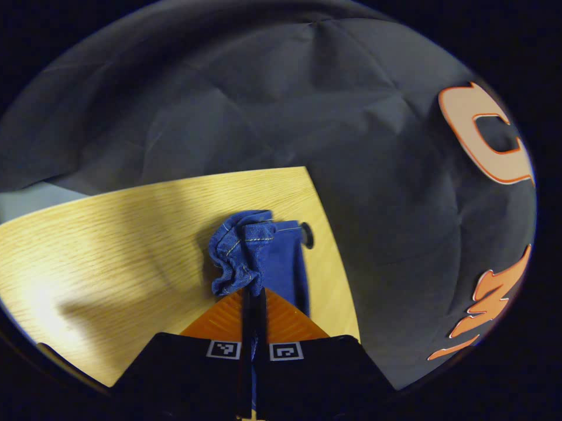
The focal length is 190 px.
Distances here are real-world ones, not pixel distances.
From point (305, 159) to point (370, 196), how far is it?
208mm

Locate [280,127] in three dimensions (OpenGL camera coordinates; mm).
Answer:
(3, 255, -471)

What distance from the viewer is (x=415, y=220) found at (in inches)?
15.33

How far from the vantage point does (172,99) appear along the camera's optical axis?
0.361 metres

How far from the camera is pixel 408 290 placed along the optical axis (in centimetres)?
42.8

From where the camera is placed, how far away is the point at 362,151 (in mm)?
422

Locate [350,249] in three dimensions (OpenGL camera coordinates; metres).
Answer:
(0.209, -0.131, -0.529)

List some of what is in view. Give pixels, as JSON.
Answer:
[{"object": "jeans", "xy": [256, 248]}]

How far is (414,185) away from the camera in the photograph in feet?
1.220

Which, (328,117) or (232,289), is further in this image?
(328,117)

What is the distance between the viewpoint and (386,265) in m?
0.462

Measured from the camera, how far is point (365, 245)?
1.612 feet

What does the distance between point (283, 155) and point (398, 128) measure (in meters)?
0.336

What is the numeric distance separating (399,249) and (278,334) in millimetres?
485

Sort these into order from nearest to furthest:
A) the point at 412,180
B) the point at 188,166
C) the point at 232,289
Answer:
the point at 232,289, the point at 412,180, the point at 188,166

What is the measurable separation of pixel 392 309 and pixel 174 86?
39.42 inches

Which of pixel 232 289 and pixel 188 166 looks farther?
pixel 188 166

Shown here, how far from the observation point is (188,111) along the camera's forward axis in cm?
41.2
